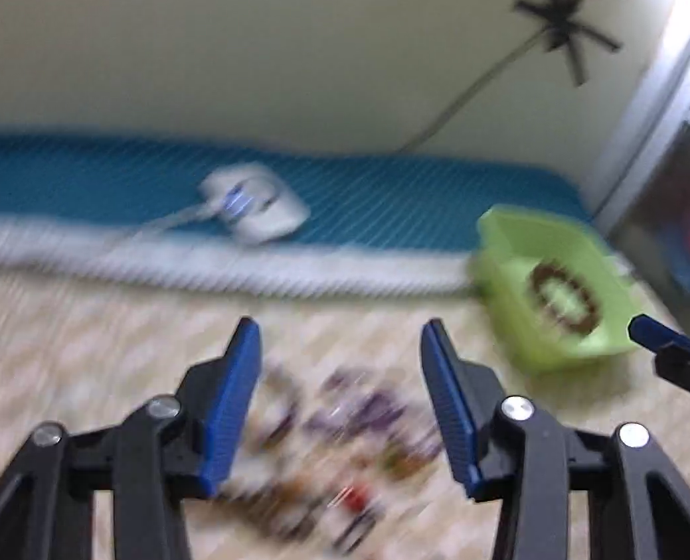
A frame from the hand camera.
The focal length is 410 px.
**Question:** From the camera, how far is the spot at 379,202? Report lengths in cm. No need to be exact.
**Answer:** Approx. 41 centimeters

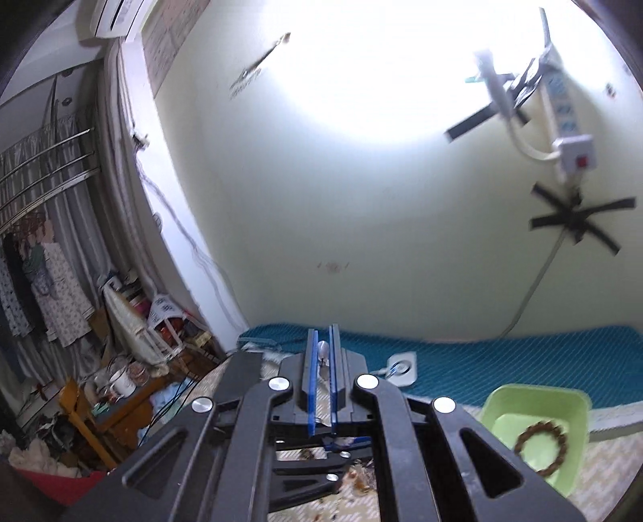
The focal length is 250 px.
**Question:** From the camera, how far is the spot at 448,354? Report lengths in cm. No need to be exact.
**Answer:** Approx. 43 centimeters

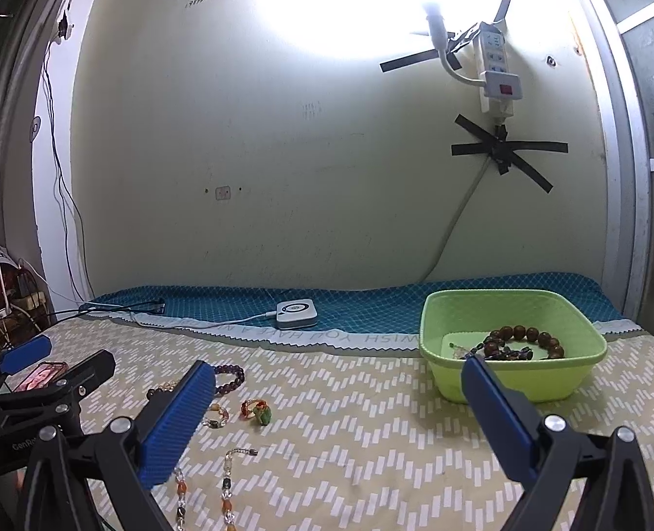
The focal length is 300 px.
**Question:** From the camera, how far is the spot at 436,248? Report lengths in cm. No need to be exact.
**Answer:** Approx. 47 centimeters

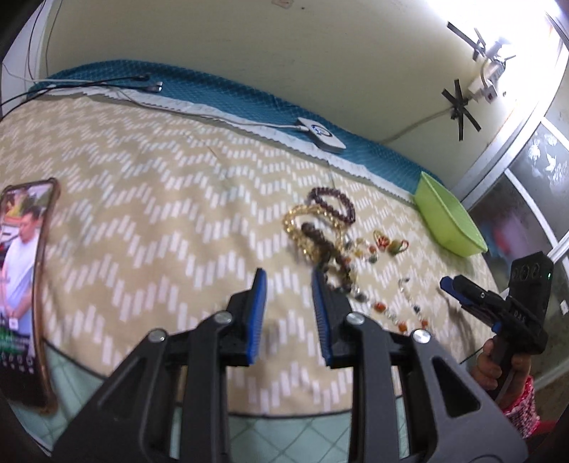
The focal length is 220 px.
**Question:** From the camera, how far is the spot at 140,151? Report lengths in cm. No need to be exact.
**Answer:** Approx. 16 centimeters

